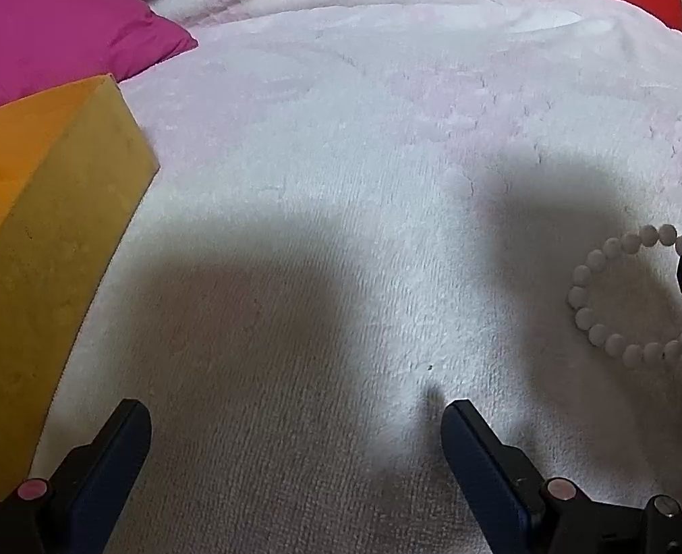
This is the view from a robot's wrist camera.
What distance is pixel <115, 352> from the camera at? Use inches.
5.5 in from the camera.
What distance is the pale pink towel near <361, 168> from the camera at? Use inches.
7.4 in from the camera.
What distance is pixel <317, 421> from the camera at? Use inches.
4.9 in from the camera.
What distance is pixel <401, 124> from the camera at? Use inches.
8.2 in from the camera.
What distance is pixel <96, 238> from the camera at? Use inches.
6.0 in from the camera.
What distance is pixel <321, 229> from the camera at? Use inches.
6.6 in from the camera.
